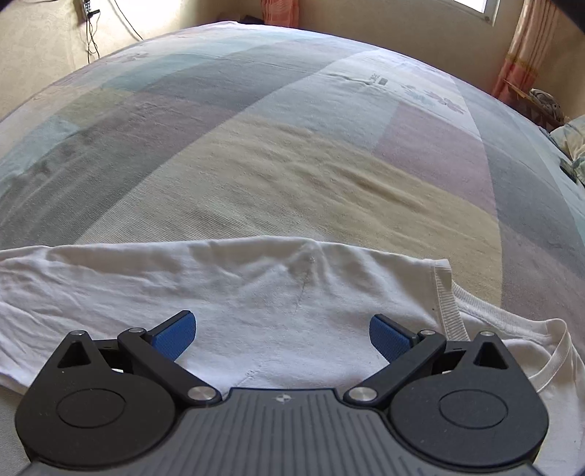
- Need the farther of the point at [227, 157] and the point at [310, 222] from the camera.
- The point at [227, 157]
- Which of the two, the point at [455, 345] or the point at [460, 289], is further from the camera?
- The point at [460, 289]
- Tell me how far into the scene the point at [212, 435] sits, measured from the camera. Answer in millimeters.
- 44 millimeters
